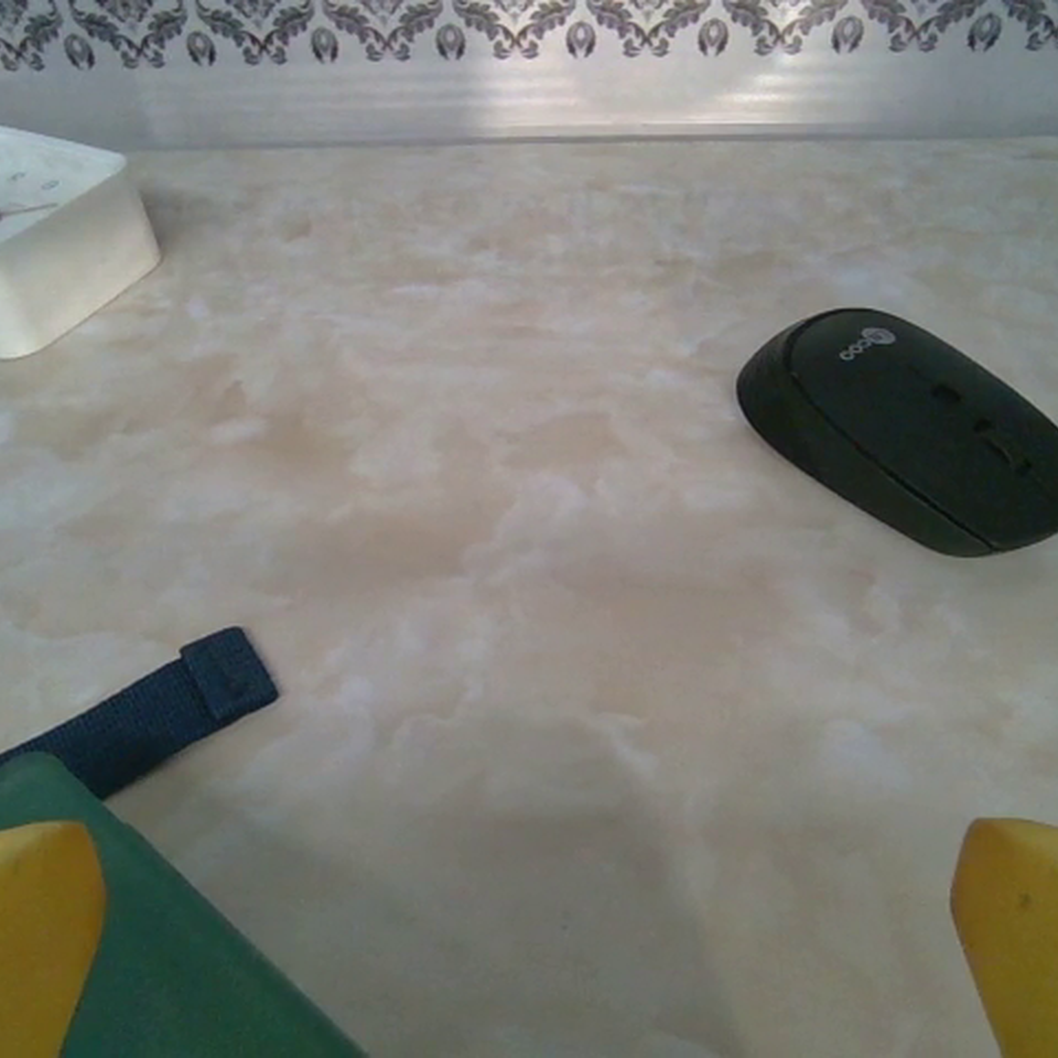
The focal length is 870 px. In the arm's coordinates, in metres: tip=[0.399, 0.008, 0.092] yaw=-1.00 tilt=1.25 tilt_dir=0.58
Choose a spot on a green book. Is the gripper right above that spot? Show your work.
Green book: at (153, 951)
Where the gripper would land: below the picture
Error right in the picture ≈ -0.067 m
Error up in the picture ≈ 0.013 m
Picture right, in the arm's axes = (cos(yaw), sin(yaw)) = (cos(-1.00), sin(-1.00)) = (0.540, -0.841)
Picture up, in the arm's axes = (-sin(yaw), cos(yaw)) = (0.841, 0.540)
Move = error right × picture right + error up × picture up = -0.067 × (0.540, -0.841) + 0.013 × (0.841, 0.540) = (-0.025, 0.063) m
Goal = tip + move = (0.399, 0.008) + (-0.025, 0.063) = (0.374, 0.071) m
Length of the move = √((-0.025)² + 0.063²) = 0.068 m
Lined up (within 0.02 m)? 0.068 ≥ 0.02, so no
